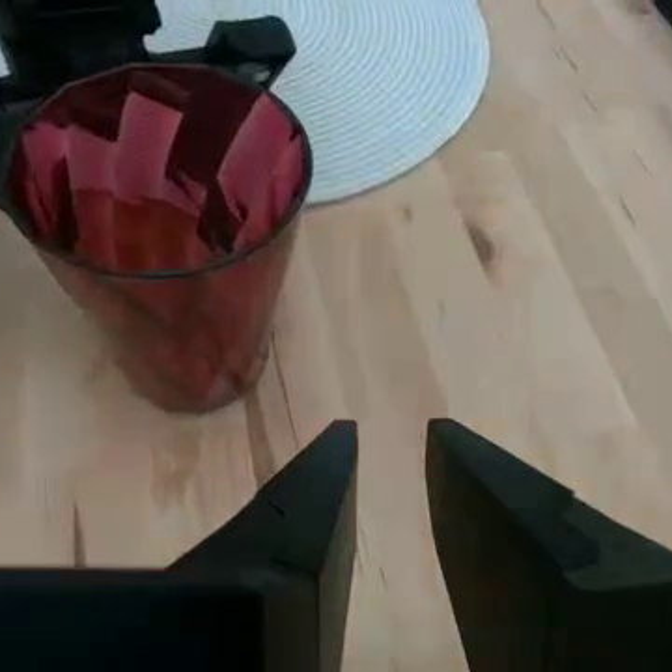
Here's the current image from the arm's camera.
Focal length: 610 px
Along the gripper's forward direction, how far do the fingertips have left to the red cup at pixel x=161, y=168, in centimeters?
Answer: 14cm
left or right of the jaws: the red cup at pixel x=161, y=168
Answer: left
